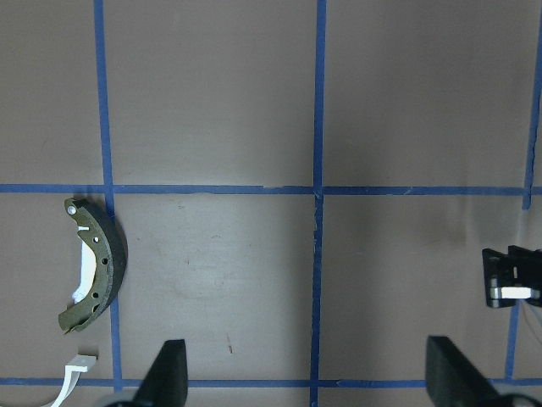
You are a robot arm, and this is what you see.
- The surface at column 338, row 52 is how far from the camera? Measure in cm.
- 42.9 cm
- The surface at column 312, row 268 is how far from the camera? Measure in cm.
- 46.2 cm
- The surface at column 50, row 226 is how far from the camera? Measure in cm.
- 45.4 cm
- The surface at column 483, row 127 is how far from the camera? Measure in cm.
- 44.0 cm
